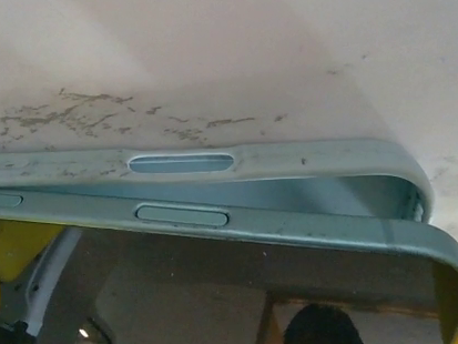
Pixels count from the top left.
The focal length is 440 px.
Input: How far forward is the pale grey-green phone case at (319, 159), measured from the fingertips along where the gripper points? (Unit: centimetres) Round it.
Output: 1 centimetre
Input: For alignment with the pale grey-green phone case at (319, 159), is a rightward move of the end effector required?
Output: yes
